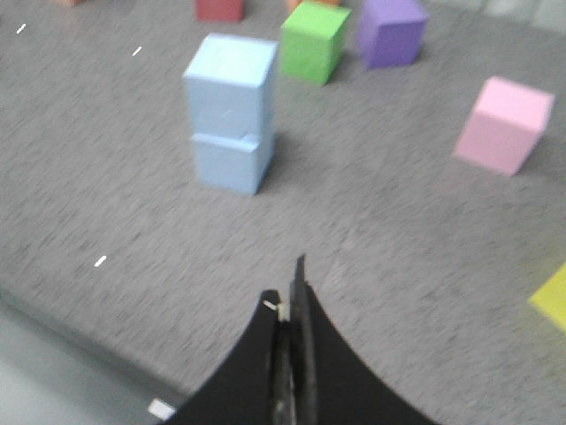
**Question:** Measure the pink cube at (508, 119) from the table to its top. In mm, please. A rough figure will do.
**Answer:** 61 mm.

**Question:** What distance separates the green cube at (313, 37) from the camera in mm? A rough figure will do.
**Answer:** 491 mm.

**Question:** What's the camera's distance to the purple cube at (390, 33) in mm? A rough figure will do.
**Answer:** 521 mm.

